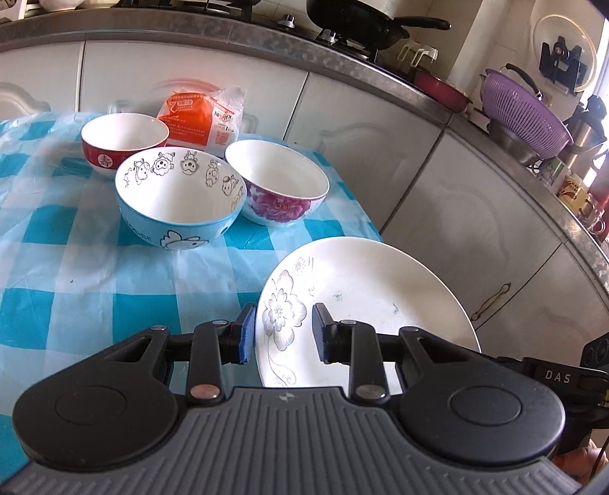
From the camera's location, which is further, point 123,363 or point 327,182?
point 327,182

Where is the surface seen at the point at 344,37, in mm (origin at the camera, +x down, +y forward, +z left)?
(-537, 600, -143)

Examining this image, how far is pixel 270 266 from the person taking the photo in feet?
0.949

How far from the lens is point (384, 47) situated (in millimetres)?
608

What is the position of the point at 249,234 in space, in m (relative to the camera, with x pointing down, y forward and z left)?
(-0.006, 0.311, 0.045)

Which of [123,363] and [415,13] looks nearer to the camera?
[123,363]

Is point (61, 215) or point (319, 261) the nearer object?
point (319, 261)

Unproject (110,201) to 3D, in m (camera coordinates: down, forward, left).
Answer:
(-0.042, 0.262, 0.196)

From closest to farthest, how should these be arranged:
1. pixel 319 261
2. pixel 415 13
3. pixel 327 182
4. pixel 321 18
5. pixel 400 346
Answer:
pixel 400 346
pixel 319 261
pixel 327 182
pixel 321 18
pixel 415 13

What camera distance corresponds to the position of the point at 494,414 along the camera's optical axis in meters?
0.043

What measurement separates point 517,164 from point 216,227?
600 millimetres

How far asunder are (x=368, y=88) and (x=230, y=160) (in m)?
0.359

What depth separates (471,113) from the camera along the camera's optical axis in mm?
730

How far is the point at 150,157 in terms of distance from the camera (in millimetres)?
255

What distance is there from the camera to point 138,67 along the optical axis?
0.353 m

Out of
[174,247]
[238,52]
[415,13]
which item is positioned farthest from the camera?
[415,13]

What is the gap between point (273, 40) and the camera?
373 millimetres

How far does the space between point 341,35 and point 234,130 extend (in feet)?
1.608

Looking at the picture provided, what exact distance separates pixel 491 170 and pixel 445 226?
193mm

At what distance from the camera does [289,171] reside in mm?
369

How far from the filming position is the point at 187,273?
0.244 metres

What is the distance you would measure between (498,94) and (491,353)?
0.598 metres

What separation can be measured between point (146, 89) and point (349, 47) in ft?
1.784
